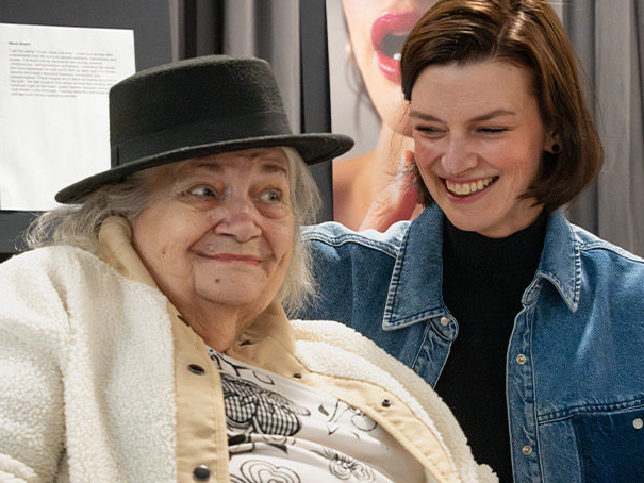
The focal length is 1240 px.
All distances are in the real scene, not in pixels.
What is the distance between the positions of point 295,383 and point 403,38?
220 centimetres

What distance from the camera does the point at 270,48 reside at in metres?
3.64

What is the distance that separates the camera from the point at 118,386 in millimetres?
1466

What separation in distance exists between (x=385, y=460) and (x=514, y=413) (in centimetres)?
30

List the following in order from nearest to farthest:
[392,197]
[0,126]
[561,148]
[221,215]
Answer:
[221,215] < [561,148] < [0,126] < [392,197]

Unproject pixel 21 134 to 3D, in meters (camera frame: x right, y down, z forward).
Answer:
(-0.73, -0.26, 3.08)

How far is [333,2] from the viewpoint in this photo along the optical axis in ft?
11.9

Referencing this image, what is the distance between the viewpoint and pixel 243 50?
140 inches

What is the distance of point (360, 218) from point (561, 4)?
99 cm

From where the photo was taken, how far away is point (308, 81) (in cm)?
362

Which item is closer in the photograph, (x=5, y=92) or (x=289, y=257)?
(x=289, y=257)

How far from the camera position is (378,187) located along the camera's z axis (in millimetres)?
3649

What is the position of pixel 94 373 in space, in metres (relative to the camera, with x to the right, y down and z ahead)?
(-0.26, 0.15, 1.45)

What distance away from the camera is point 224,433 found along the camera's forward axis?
148 cm

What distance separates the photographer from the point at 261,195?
1708 millimetres

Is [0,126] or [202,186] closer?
[202,186]

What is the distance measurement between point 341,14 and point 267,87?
76.7 inches

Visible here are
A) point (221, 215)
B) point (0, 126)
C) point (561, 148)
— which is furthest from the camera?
point (0, 126)

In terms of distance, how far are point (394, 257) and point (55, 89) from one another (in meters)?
1.42

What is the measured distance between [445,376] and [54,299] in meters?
0.69

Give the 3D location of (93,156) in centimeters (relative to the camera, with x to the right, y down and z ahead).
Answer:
(-57, -21, 313)

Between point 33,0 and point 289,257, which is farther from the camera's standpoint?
point 33,0

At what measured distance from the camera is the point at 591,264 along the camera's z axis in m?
1.96
